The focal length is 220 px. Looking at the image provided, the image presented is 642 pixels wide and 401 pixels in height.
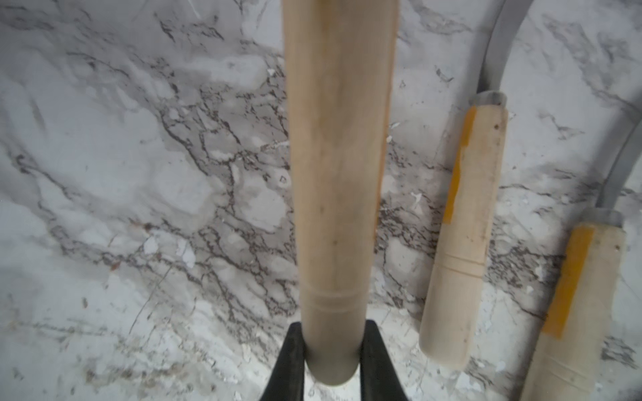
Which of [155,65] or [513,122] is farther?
[513,122]

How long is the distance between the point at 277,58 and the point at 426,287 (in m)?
0.15

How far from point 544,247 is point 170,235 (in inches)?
8.67

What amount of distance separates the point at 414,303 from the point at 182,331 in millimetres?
129

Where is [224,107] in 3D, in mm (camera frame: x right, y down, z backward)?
(-55, -50, -124)

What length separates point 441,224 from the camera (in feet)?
0.44

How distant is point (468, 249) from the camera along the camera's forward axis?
11.3cm

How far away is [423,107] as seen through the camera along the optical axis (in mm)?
135

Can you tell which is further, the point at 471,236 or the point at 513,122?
the point at 513,122

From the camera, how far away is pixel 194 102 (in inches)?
4.82

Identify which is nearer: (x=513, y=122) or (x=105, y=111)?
(x=105, y=111)

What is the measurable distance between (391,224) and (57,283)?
17.7cm

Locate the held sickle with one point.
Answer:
(333, 173)

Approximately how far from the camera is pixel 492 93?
0.12 m

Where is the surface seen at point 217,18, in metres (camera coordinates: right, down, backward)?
(-0.059, -0.096, -0.125)

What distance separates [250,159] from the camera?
0.410 feet

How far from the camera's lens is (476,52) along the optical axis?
14.0 cm

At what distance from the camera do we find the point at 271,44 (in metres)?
0.13
